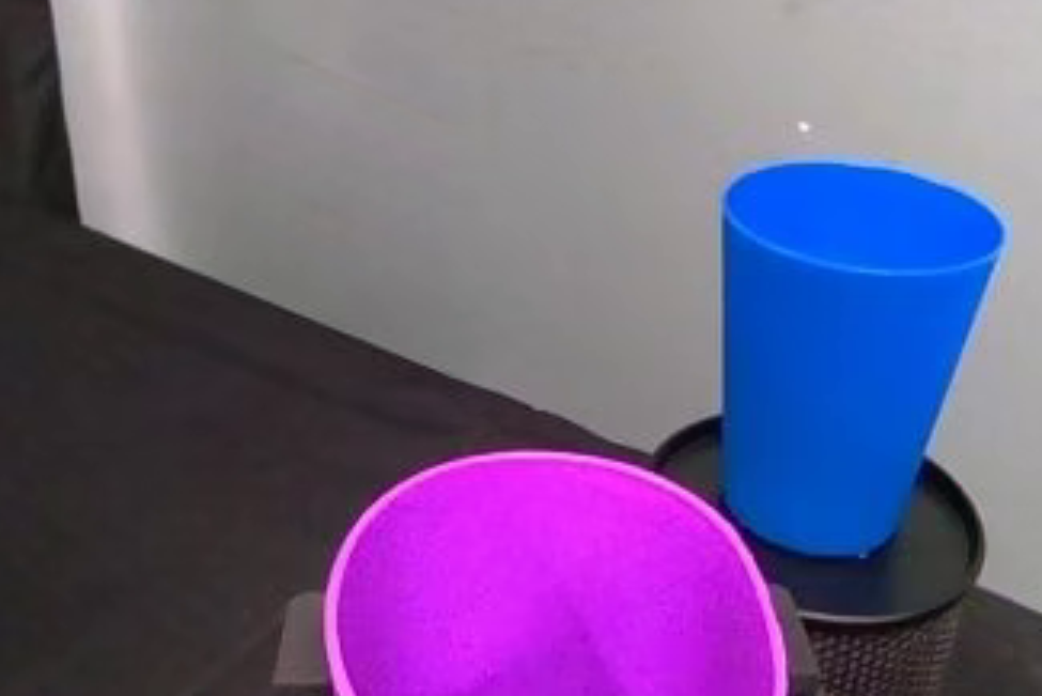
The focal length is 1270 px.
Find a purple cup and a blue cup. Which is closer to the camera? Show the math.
Purple cup: at (553, 633), depth: about 17.0 cm
Blue cup: at (851, 328), depth: about 27.0 cm
Compare the depths: 17.0 < 27.0
Answer: purple cup
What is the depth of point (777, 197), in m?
0.32
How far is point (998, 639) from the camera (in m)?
0.41
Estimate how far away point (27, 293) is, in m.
0.61
